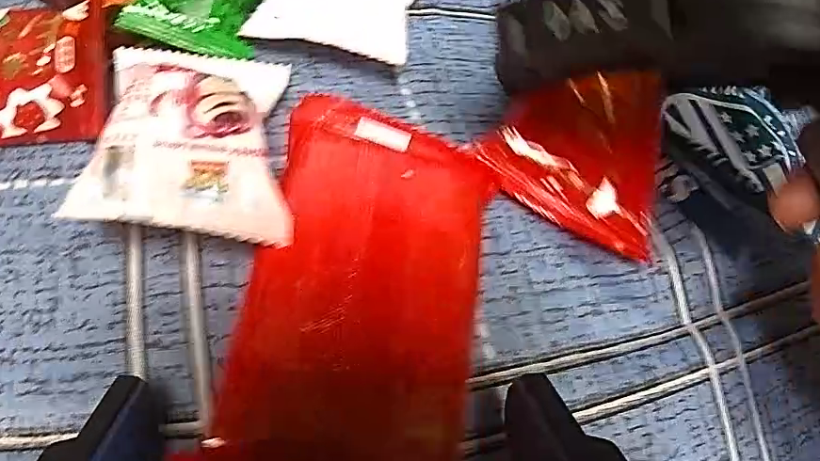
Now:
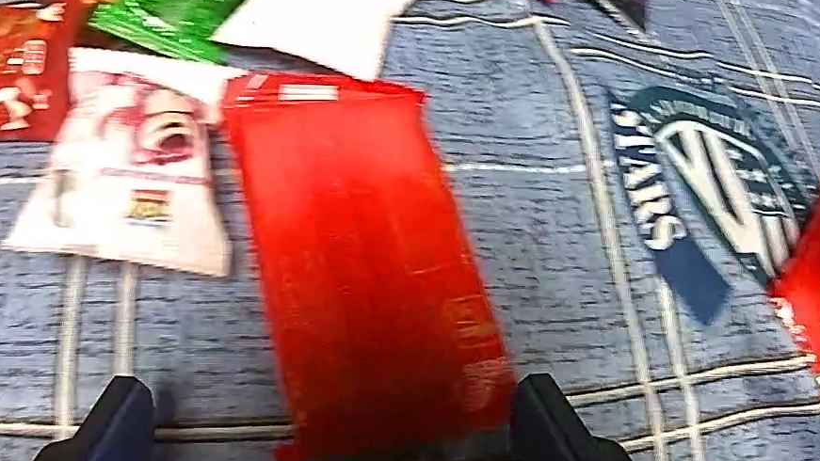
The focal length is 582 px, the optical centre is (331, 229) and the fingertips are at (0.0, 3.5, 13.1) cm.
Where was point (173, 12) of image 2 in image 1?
[198, 10]
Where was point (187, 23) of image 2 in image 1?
[213, 19]
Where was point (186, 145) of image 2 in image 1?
[241, 120]
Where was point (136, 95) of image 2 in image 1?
[184, 79]
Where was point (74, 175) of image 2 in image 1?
[128, 150]
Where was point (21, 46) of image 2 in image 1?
[47, 45]
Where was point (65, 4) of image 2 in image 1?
[88, 1]
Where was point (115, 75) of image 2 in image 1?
[157, 66]
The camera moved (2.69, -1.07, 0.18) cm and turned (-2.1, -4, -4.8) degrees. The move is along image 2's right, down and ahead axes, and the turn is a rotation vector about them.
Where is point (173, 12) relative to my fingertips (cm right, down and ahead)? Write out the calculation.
Match in image 1: (198, 10)
Lens distortion: significant, but it mostly cancels in the depth
With the camera's turn undone = (198, 10) rotated by (2.1, 4, 4.8) degrees = (258, -21)
Shift in x = 258 − 173 = 85 px
Pixels from centre = 258 − 331 = -73 px
Depth = (focal length × move right − pixels from centre × move ahead) / shift = (582 × 2.69 − (-73) × 0.18) / 85 = (1565.58 − (-13.14)) / 85 = 1578.72 / 85 = 18.6 cm
Right of the camera ≈ -5.4 cm
Down from the camera ≈ -7.5 cm
From the fingertips = (right, down, depth) − fingertips = (-5.4, -7.5, 18.6) − (0.0, 3.5, 13.1) = (-5.4, -11.0, 5.5) cm
Is that point where the fingertips would close? no
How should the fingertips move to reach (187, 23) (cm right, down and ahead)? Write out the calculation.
Match in image 1: (213, 19)
Lens distortion: significant, but it mostly cancels in the depth
With the camera's turn undone = (213, 19) rotated by (2.1, 4, 4.8) degrees = (272, -11)
Shift in x = 272 − 187 = 85 px
Pixels from centre = 272 − 331 = -59 px
Depth = (focal length × move right − pixels from centre × move ahead) / shift = (582 × 2.69 − (-59) × 0.18) / 85 = (1565.58 − (-10.62)) / 85 = 1576.2 / 85 = 18.5 cm
Right of the camera ≈ -4.9 cm
Down from the camera ≈ -7.1 cm
From the fingertips = (right, down, depth) − fingertips = (-4.9, -7.1, 18.5) − (0.0, 3.5, 13.1) = (-4.9, -10.6, 5.4) cm
Is that point where the fingertips would close? no
